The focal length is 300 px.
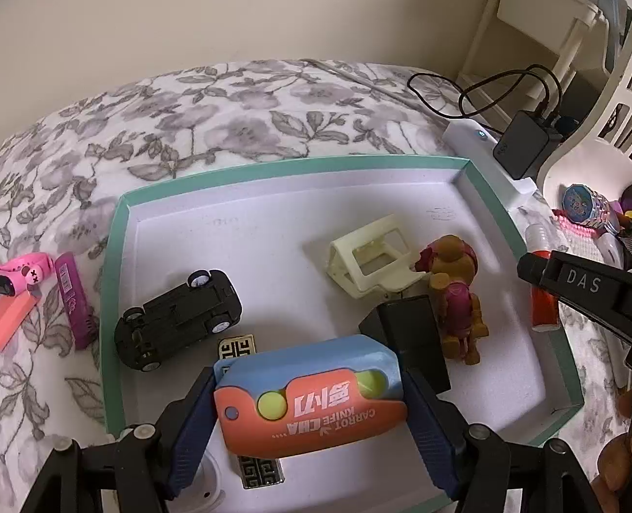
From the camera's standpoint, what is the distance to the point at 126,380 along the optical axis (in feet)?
0.44

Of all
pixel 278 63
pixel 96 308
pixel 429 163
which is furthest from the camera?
pixel 278 63

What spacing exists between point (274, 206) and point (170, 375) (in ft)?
0.45

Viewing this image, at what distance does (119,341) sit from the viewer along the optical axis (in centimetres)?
13.2

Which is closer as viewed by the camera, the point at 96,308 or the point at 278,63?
the point at 96,308

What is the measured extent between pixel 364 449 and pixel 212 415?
0.305 feet

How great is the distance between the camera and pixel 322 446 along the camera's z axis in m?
0.09

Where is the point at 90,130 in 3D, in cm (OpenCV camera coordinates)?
(-27.8, -17.1, 27.4)

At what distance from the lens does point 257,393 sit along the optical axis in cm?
9.4

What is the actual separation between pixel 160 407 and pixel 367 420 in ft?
0.39

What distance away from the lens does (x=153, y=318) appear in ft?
0.47

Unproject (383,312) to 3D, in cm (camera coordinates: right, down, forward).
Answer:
(3.3, 2.6, 13.9)

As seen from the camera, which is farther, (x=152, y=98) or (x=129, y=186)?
(x=152, y=98)

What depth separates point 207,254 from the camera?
0.19 m

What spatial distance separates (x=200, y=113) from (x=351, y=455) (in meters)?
0.34

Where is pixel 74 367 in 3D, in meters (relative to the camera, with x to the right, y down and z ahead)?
(-0.162, 0.068, 0.141)

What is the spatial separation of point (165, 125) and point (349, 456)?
1.116 feet

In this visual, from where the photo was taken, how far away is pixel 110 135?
0.871ft

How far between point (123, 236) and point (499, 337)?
0.906 feet

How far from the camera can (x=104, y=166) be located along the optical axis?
0.23 m

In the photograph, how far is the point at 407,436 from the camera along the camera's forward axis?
14.4 centimetres

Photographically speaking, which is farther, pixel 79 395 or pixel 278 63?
pixel 278 63

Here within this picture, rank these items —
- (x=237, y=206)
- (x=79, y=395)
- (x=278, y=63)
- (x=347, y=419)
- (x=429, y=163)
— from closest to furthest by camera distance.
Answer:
(x=347, y=419) < (x=79, y=395) < (x=237, y=206) < (x=429, y=163) < (x=278, y=63)
